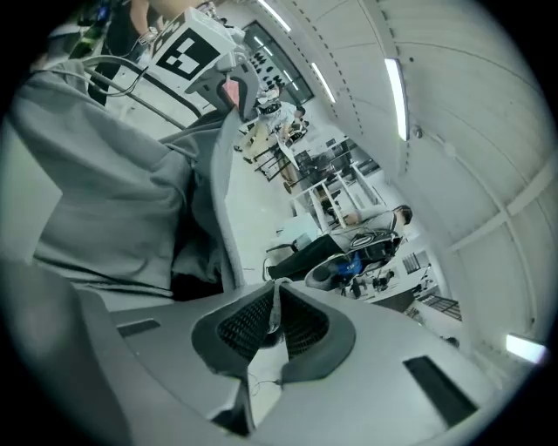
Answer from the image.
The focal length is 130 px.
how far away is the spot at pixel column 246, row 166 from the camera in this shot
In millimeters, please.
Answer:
2418 mm
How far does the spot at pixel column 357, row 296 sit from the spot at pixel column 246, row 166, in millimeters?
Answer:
3659 mm
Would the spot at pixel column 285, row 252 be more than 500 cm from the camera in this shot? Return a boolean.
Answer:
False
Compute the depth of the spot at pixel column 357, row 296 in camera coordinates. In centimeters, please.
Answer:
244.8 cm
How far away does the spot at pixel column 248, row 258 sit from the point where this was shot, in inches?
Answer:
57.7 in
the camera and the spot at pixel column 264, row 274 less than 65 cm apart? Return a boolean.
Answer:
False
